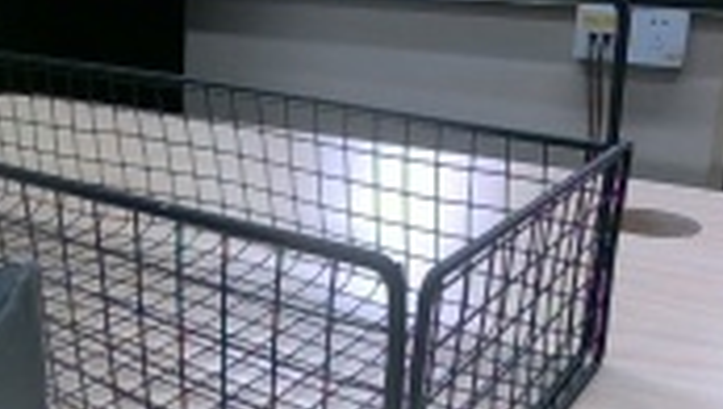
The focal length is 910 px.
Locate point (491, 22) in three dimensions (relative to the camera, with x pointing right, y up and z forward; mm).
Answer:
(153, 216, 1108)

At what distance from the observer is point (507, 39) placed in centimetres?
110.1

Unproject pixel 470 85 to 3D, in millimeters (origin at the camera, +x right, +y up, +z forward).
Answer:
(132, 145, 1132)

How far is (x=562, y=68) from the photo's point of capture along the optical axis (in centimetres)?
106.5

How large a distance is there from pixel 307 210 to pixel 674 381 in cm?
22.3

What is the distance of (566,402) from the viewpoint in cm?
28.0

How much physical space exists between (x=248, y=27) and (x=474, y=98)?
0.363m

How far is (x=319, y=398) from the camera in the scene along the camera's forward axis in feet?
0.919

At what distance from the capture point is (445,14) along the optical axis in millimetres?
1137

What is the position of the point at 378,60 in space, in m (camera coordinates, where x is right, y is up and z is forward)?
(0.020, 0.187, 1.202)

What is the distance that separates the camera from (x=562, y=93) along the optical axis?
3.508 feet

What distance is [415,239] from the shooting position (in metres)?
0.428

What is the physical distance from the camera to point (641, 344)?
0.328m

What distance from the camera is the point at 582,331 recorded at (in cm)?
30.0
